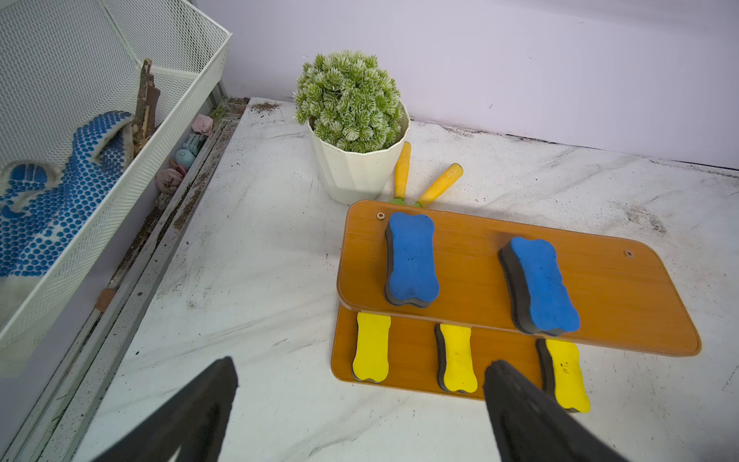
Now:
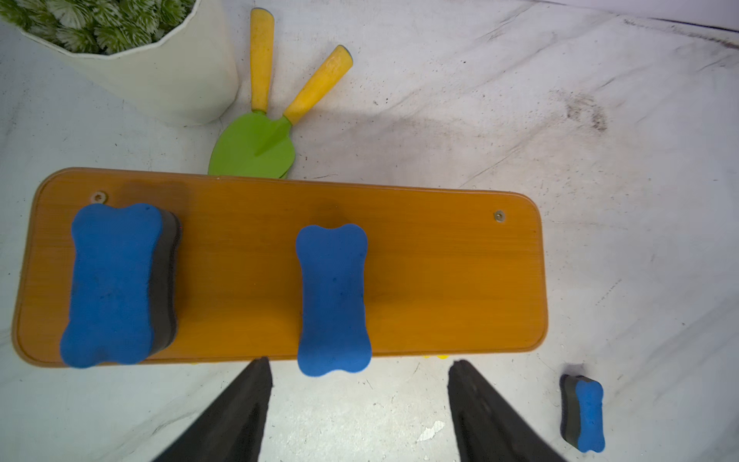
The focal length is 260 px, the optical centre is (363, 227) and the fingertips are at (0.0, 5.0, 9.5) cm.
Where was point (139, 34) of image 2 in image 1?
[375, 145]
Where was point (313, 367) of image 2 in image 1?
[541, 322]
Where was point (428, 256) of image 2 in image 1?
[587, 274]
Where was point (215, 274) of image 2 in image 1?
[450, 266]
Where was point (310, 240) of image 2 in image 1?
[519, 244]
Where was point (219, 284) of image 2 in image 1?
[453, 272]
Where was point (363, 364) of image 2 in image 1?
[575, 325]
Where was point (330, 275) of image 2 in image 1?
[537, 266]
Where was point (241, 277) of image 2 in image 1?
[465, 269]
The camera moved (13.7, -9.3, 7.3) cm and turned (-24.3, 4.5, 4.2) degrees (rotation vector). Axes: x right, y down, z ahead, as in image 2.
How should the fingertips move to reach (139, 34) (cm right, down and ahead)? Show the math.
Same point in image 1: (375, 145)
Lens distortion: small
Corrected for the turn = (375, 145) rotated by (24.3, -4.5, -4.2) degrees = (342, -6)
Parallax in x = 342 − 139 = 203 px
Pixels from centre = 342 − 363 = -21 px
Depth = (focal length × move right − pixels from centre × move ahead) / parallax = (260 × 13.7 − (-21) × 7.3) / 203 = (3562 − (-153.3)) / 203 = 3715.3 / 203 = 18.3 cm
Right of the camera ≈ -15.8 cm
Down from the camera ≈ -12.8 cm
Offset = (right, down, depth) − fingertips = (-15.8, -12.8, 18.3) − (0.0, 5.0, 9.5) = (-15.8, -17.8, 8.8) cm
Between the fingers? no
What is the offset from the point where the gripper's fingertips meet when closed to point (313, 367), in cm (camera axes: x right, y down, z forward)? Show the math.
Same point in image 1: (541, 322)
Lens distortion: small
Corrected for the turn = (541, 322) rotated by (24.3, -4.5, -4.2) degrees = (507, 195)
Parallax in x = 507 − 313 = 194 px
Pixels from centre = 507 − 363 = 144 px
Depth = (focal length × move right − pixels from centre × move ahead) / parallax = (260 × 13.7 − 144 × 7.3) / 194 = (3562 − 1051.2) / 194 = 2510.8 / 194 = 12.9 cm
Right of the camera ≈ -2.5 cm
Down from the camera ≈ 6.5 cm
Offset = (right, down, depth) − fingertips = (-2.5, 6.5, 12.9) − (0.0, 5.0, 9.5) = (-2.5, 1.5, 3.4) cm
Between the fingers? no
